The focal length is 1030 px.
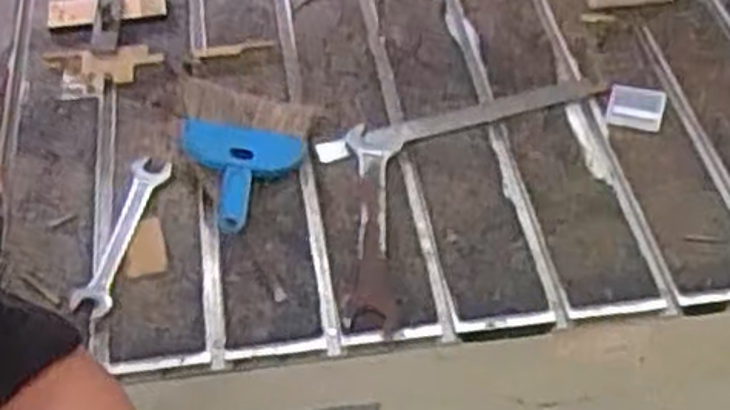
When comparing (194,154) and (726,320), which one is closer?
(726,320)

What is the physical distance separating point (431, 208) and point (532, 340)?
0.17 metres

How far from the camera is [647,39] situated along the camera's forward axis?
45.47 inches

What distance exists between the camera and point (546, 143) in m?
1.06

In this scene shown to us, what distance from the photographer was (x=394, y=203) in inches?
39.47

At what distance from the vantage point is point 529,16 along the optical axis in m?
1.20

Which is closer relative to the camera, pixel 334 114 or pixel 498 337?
pixel 498 337

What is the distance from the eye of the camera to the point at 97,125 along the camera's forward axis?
1065 mm

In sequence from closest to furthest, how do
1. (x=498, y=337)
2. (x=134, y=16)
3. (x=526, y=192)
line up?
(x=498, y=337) → (x=526, y=192) → (x=134, y=16)

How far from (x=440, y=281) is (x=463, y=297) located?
0.03 m

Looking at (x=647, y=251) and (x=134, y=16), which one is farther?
(x=134, y=16)

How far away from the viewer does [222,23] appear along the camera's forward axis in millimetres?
1190

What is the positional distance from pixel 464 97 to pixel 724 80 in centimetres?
28.5

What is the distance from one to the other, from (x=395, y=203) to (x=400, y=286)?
0.375ft

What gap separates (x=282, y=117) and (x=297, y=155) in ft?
0.15

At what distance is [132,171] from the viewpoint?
3.391ft

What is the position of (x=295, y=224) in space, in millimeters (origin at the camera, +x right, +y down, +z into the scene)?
(-66, 19, 977)

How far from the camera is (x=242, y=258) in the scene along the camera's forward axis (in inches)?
37.06

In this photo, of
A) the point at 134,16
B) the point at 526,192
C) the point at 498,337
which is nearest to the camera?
the point at 498,337

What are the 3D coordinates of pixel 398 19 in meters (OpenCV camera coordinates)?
(0.040, -0.218, 1.200)

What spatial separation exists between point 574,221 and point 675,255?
0.317 ft

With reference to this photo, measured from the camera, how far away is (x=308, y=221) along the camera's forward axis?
0.98 m

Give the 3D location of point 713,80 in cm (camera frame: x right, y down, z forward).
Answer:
(37.8, -13.5, 111.6)
